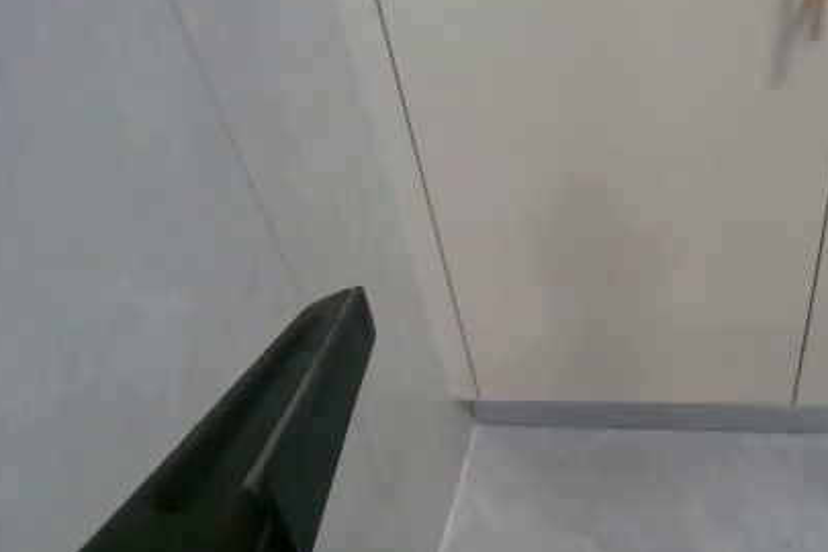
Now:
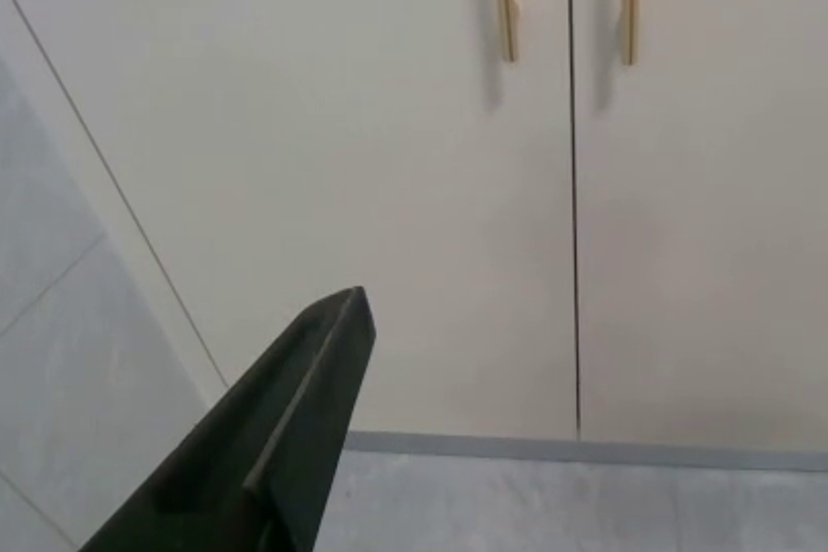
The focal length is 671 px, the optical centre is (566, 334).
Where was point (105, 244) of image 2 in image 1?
[400, 227]
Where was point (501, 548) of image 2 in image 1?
[719, 510]
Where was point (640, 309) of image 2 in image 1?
out of view
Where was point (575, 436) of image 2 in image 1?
[791, 401]
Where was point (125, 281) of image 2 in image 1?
[408, 261]
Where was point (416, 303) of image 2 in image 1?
[667, 272]
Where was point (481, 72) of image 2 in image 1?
[775, 52]
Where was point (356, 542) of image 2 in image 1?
[582, 507]
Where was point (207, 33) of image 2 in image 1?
[540, 31]
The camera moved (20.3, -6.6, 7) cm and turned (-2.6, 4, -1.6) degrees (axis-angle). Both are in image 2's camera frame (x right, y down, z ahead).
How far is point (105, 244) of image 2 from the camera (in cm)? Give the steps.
Same point in image 1: (400, 227)
Lens distortion: small
With the camera's turn undone = (400, 227) rotated by (2.6, -4, 1.6) degrees = (351, 188)
Disparity in x = 351 - 105 = 246 px
Pixels from centre = 351 - 566 = -215 px
Depth = (focal length * move right - pixels from centre * move ahead) / disparity = (671 * 20.3 - (-215) * 7) / 246 = (13621.3 - (-1505)) / 246 = 15126.3 / 246 = 61.5 cm
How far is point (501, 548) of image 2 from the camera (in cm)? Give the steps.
Same point in image 1: (719, 510)
Lens distortion: small
With the camera's turn undone = (719, 510) rotated by (2.6, -4, 1.6) degrees = (665, 479)
Disparity in x = 665 - 501 = 164 px
Pixels from centre = 665 - 566 = 99 px
Depth = (focal length * move right - pixels from centre * move ahead) / disparity = (671 * 20.3 - 99 * 7) / 164 = (13621.3 - 693) / 164 = 12928.3 / 164 = 78.8 cm
